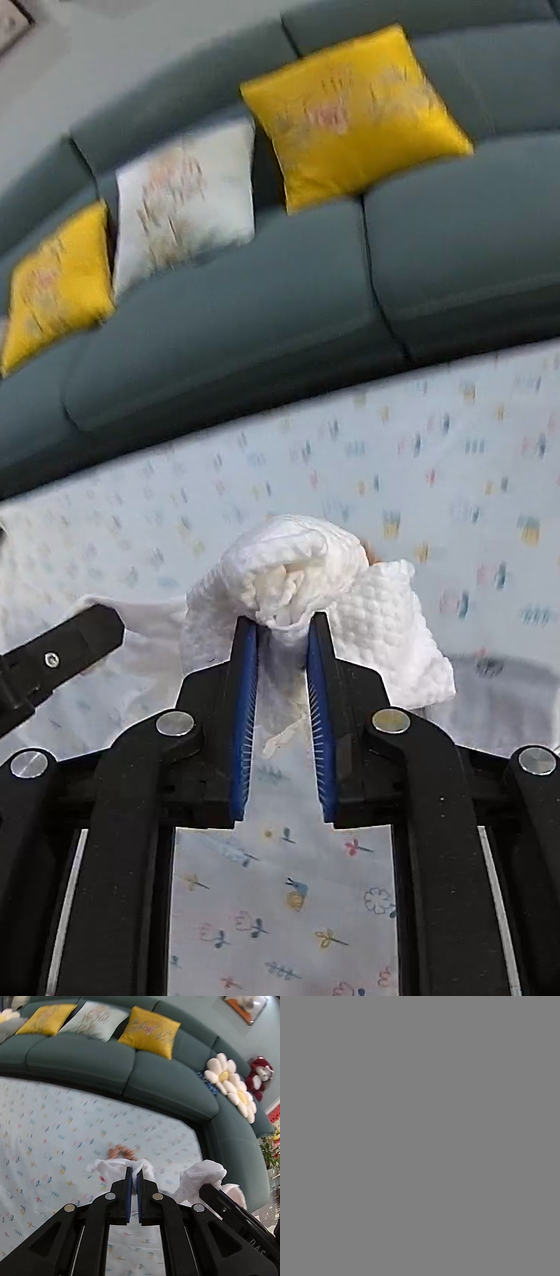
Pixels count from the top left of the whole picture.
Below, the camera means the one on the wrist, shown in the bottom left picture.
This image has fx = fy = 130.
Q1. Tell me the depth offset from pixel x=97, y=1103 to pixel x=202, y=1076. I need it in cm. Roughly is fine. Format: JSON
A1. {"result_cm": 62}

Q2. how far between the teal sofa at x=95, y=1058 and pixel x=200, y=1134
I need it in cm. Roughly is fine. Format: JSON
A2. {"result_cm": 108}

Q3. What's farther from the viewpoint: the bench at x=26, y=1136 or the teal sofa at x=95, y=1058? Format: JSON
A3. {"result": "teal sofa"}

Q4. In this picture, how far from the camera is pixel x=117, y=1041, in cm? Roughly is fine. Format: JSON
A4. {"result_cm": 81}

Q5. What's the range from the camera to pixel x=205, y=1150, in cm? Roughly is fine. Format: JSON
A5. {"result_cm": 108}

